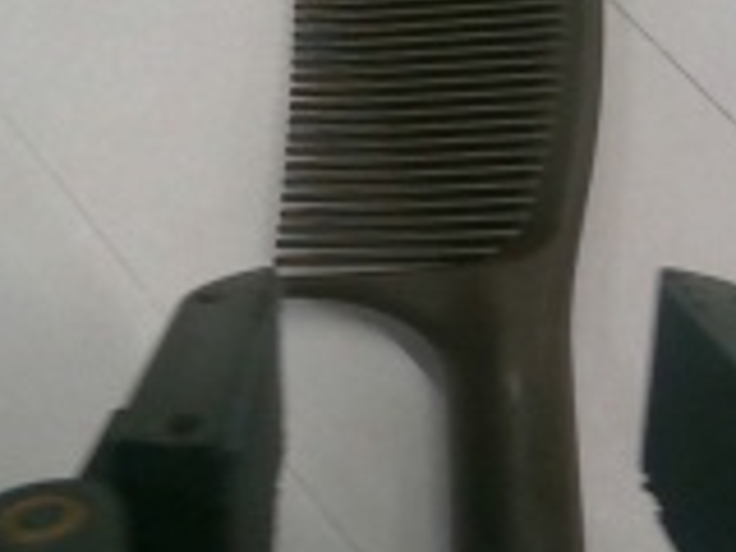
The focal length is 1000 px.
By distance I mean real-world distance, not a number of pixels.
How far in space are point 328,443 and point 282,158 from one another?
1.90 inches

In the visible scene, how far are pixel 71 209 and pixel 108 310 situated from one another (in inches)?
0.74

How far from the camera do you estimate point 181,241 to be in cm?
16.6

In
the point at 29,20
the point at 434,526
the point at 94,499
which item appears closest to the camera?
the point at 94,499

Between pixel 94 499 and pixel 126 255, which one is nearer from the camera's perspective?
pixel 94 499

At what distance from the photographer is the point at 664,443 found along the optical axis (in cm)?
9.8

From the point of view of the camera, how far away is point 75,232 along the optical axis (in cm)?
16.7

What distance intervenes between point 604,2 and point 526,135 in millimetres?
31

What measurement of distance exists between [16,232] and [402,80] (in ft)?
0.227

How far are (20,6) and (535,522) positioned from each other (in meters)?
0.124

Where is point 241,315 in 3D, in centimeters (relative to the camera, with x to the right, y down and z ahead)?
(-1.2, 0.4, 9.5)

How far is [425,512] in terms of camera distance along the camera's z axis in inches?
6.05

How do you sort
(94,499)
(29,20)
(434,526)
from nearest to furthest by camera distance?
(94,499) → (434,526) → (29,20)

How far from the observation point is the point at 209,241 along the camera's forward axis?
0.544 ft

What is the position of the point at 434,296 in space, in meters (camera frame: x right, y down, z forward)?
(0.010, 0.003, 0.156)

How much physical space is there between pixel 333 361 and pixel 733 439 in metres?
0.085

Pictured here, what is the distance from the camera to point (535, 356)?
15.2 centimetres

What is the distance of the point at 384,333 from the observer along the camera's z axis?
161mm

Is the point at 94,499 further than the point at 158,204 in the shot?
No

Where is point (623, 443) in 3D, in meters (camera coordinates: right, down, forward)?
(0.040, 0.026, 0.155)

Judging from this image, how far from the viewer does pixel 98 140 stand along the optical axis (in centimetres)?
17.1

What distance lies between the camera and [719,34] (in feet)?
0.562
